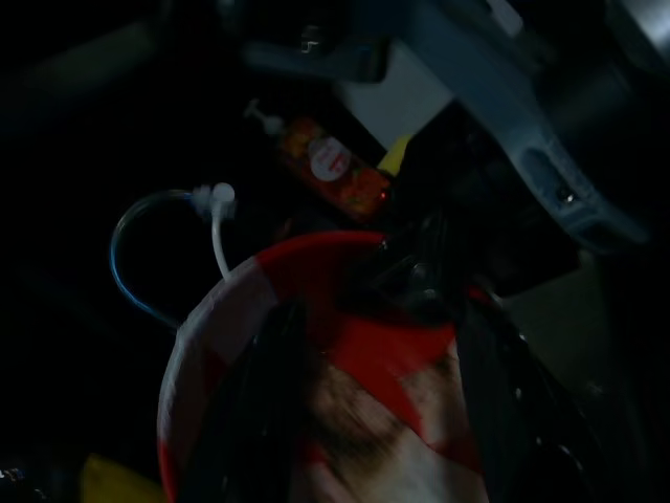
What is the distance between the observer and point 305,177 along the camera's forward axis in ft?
2.377

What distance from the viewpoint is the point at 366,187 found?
29.22 inches

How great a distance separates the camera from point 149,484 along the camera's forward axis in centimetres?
45.1

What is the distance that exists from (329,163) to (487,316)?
65.4 cm

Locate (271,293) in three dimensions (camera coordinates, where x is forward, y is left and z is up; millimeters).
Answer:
(200, 31, -21)

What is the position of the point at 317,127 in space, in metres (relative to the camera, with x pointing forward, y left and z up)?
(0.734, 0.034, 0.211)

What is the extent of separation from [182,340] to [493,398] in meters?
0.135

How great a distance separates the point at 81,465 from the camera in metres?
0.425

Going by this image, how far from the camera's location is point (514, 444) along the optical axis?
0.071m

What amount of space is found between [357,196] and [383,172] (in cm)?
8.1

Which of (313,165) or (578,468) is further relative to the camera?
(313,165)

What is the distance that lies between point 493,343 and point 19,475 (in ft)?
1.601

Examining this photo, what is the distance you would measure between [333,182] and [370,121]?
211mm

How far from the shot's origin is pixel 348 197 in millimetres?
733

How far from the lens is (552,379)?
7.7 cm

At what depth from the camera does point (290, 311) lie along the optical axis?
0.102m

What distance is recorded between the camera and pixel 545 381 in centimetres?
7.5

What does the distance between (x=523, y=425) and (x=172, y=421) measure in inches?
5.59

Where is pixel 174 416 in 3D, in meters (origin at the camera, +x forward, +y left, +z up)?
(0.167, 0.064, -0.066)
